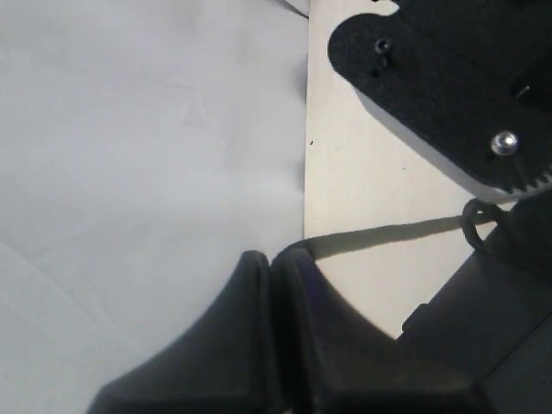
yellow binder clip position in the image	Not in frame.
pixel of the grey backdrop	[128, 128]
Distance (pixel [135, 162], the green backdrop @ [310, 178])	Not in view.
